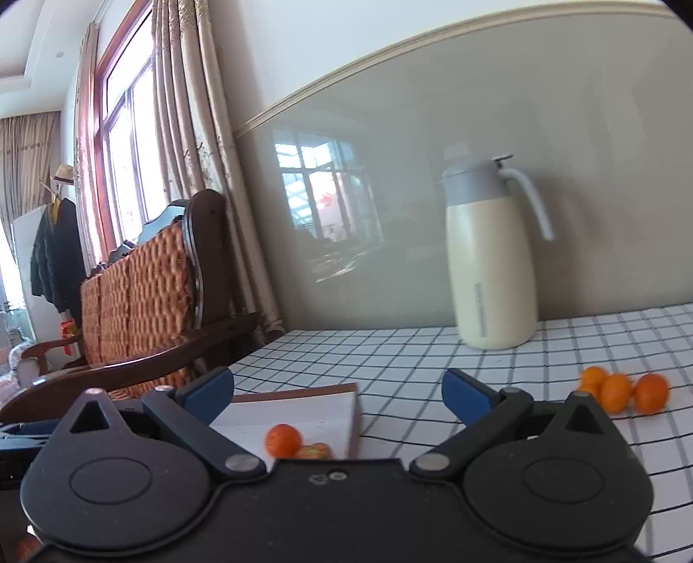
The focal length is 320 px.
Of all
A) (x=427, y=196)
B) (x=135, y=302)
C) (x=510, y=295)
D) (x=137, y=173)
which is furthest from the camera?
(x=137, y=173)

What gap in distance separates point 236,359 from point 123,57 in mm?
2136

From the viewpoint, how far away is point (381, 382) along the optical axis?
0.433 metres

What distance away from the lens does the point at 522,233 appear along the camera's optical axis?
40.3cm

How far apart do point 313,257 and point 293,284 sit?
3.96 inches

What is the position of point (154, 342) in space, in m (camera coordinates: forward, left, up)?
(0.816, 0.529, -0.142)

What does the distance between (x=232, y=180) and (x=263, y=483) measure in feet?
2.695

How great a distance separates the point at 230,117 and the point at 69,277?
1.817m

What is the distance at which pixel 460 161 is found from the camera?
51.2cm

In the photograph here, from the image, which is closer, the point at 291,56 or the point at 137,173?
the point at 291,56

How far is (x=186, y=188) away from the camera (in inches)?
32.58

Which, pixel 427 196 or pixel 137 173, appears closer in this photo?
pixel 427 196

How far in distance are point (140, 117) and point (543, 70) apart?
5.626ft

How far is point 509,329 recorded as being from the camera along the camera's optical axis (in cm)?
41.0

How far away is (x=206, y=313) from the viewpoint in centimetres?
72.1

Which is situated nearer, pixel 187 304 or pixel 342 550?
pixel 342 550

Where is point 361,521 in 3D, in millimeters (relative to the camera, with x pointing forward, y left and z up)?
(42, -4, -37)

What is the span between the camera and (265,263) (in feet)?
2.708

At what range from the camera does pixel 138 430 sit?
0.073 m

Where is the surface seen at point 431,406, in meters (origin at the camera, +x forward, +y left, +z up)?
(0.344, -0.107, -0.131)

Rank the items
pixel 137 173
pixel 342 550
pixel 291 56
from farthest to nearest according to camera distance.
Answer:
pixel 137 173, pixel 291 56, pixel 342 550

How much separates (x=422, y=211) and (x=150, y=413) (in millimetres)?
578

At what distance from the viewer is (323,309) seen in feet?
2.527
